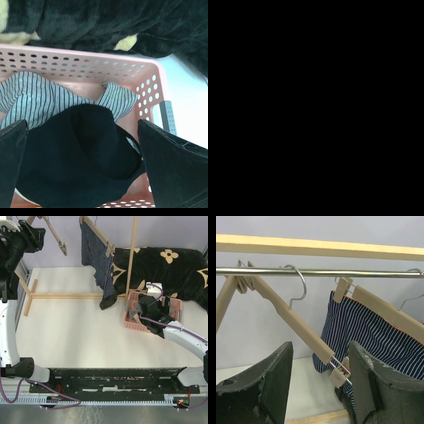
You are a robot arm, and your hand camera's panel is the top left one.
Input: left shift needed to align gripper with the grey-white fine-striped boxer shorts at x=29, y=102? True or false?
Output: True
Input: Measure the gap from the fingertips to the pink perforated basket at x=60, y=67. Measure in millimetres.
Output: Roughly 156mm
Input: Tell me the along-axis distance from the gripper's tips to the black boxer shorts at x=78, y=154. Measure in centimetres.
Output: Roughly 0.7cm
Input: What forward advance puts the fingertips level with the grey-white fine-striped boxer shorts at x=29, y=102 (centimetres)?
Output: Roughly 7.4cm
